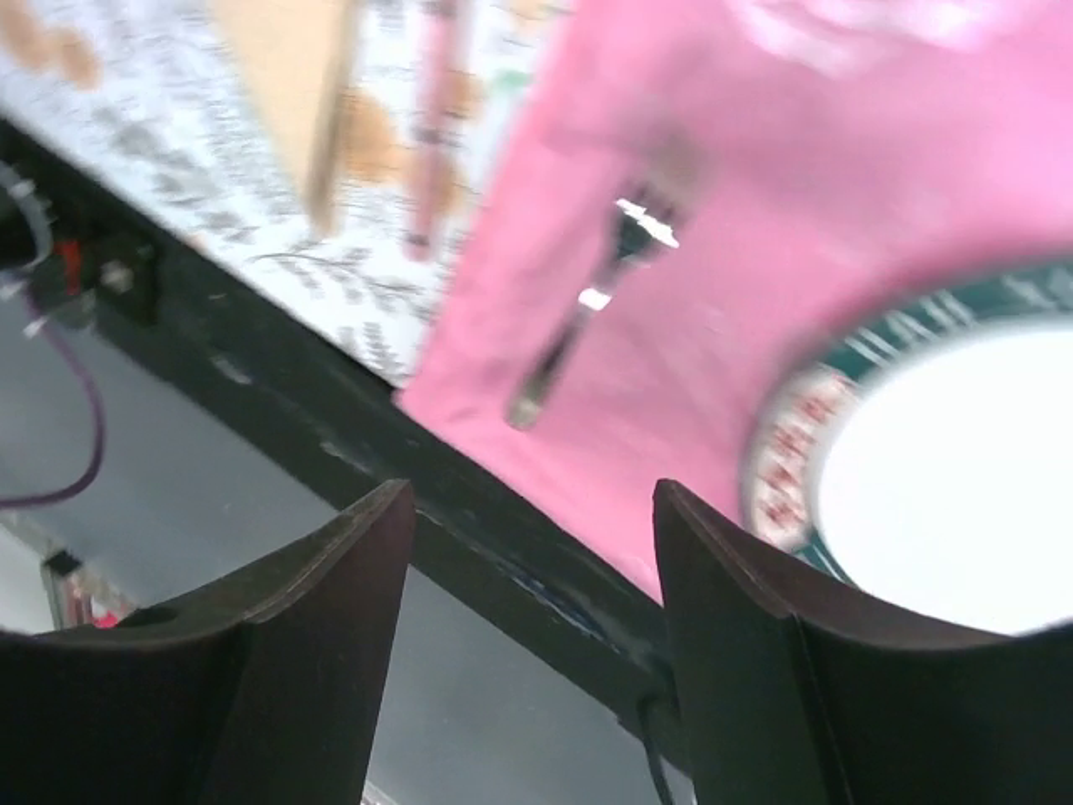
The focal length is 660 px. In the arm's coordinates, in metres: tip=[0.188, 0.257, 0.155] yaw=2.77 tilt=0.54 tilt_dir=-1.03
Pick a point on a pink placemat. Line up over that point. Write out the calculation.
Pink placemat: at (877, 183)
Going straight down, the gripper lands at: (687, 292)
Error right in the image ≈ 0.057 m
Error up in the image ≈ 0.048 m
Image right, in the arm's axes = (cos(yaw), sin(yaw)) = (cos(2.77), sin(2.77)) = (-0.932, 0.363)
Image up, in the arm's axes = (-sin(yaw), cos(yaw)) = (-0.363, -0.932)
Move = error right × image right + error up × image up = 0.057 × (-0.932, 0.363) + 0.048 × (-0.363, -0.932) = (-0.071, -0.024) m
Target = tip + move = (0.188, 0.257) + (-0.071, -0.024) = (0.117, 0.233) m
Distance to move = √((-0.071)² + (-0.024)²) = 0.075 m
Lined up before the move (within 0.02 m)? 0.075 ≥ 0.02, so no
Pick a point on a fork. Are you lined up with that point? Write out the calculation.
Fork: at (649, 210)
Going straight down, the gripper lands at: (687, 292)
Error right in the image ≈ -0.018 m
Error up in the image ≈ 0.030 m
Image right, in the arm's axes = (cos(yaw), sin(yaw)) = (cos(2.77), sin(2.77)) = (-0.932, 0.363)
Image up, in the arm's axes = (-sin(yaw), cos(yaw)) = (-0.363, -0.932)
Move = error right × image right + error up × image up = -0.018 × (-0.932, 0.363) + 0.030 × (-0.363, -0.932) = (0.006, -0.034) m
Target = tip + move = (0.188, 0.257) + (0.006, -0.034) = (0.194, 0.223) m
Distance to move = √(0.006² + (-0.034)²) = 0.035 m
Lined up (within 0.02 m)? 0.035 ≥ 0.02, so no
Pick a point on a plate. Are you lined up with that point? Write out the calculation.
Plate: at (911, 465)
Going straight down, the gripper lands at: (687, 292)
Error right in the image ≈ 0.093 m
Error up in the image ≈ -0.053 m
Image right, in the arm's axes = (cos(yaw), sin(yaw)) = (cos(2.77), sin(2.77)) = (-0.932, 0.363)
Image up, in the arm's axes = (-sin(yaw), cos(yaw)) = (-0.363, -0.932)
Move = error right × image right + error up × image up = 0.093 × (-0.932, 0.363) + (-0.053) × (-0.363, -0.932) = (-0.067, 0.083) m
Target = tip + move = (0.188, 0.257) + (-0.067, 0.083) = (0.121, 0.340) m
Distance to move = √((-0.067)² + 0.083²) = 0.107 m
Lined up (within 0.02 m)? 0.107 ≥ 0.02, so no
